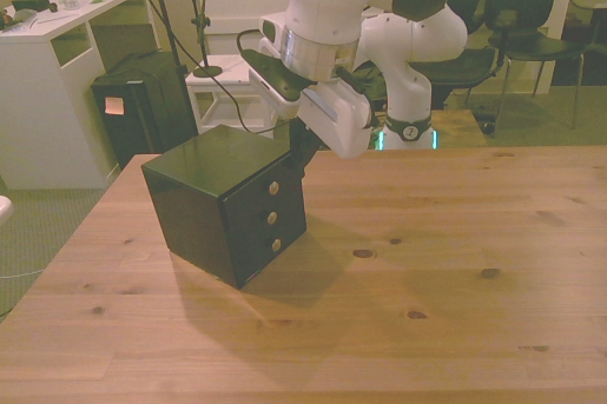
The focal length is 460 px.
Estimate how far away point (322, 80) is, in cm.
51.9
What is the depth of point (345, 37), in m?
0.491
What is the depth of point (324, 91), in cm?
52.8
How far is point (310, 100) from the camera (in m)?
0.559
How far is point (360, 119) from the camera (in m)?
0.515
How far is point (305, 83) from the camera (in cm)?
53.7
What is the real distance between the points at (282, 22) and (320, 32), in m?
0.089
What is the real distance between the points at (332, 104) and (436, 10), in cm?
16.2
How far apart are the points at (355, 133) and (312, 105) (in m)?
0.072
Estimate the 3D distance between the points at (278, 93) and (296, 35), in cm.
12.9
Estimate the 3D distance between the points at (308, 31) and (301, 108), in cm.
11.8
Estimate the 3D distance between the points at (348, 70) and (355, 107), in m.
0.051
